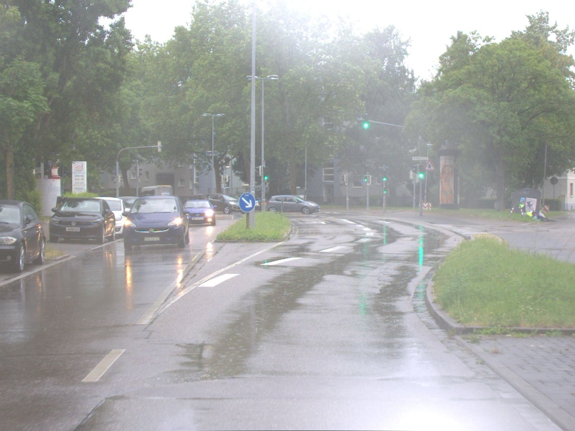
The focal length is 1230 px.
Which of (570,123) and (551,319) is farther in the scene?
(570,123)

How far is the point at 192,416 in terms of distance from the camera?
848 cm

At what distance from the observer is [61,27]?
185ft

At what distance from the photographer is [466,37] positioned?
246ft

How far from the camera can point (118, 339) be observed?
12.7m

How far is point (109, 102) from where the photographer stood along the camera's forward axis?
60.2 m

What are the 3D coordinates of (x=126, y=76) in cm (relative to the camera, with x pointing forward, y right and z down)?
(6019, -788, -674)

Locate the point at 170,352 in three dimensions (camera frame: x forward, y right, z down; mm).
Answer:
(11853, -1125, 1307)

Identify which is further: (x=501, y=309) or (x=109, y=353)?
(x=501, y=309)

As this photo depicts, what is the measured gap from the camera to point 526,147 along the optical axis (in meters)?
74.5

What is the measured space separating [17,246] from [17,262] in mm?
323

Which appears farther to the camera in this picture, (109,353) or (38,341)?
(38,341)

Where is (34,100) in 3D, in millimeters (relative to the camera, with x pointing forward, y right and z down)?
(29815, -6116, -2772)

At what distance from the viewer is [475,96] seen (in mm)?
69185

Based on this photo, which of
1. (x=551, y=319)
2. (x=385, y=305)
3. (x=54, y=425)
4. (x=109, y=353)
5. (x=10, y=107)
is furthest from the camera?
(x=10, y=107)

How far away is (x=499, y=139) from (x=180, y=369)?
59.8 meters

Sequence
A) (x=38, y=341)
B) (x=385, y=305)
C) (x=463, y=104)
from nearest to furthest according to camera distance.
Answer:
1. (x=38, y=341)
2. (x=385, y=305)
3. (x=463, y=104)

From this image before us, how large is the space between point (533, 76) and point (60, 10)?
97.8 feet

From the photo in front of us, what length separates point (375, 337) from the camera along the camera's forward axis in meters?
13.1

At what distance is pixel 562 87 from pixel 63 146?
31.2m

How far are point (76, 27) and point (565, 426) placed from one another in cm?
5141

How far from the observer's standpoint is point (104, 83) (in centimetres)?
6126

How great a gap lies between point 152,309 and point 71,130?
150 feet
